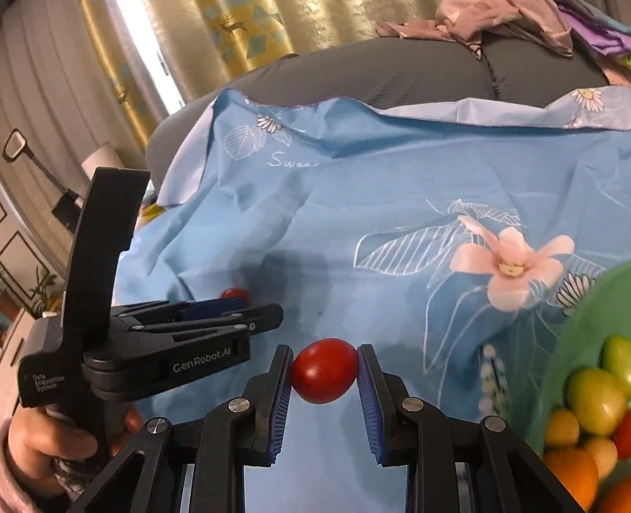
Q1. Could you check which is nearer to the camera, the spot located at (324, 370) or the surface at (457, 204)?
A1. The spot located at (324, 370).

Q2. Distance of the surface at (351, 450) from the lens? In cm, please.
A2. 12.5 cm.

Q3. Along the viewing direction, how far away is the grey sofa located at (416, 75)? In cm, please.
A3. 34.8 cm.

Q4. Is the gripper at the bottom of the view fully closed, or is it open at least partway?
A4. Partly open, around a red object.

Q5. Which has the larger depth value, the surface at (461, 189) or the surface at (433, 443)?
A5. The surface at (461, 189).

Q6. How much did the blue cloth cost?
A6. I can't tell the cloth's price from a photo.

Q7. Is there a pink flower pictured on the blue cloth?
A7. Yes, there is.

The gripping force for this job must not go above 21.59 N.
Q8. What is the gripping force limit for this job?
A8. The gripping force limit is 21.59 N.

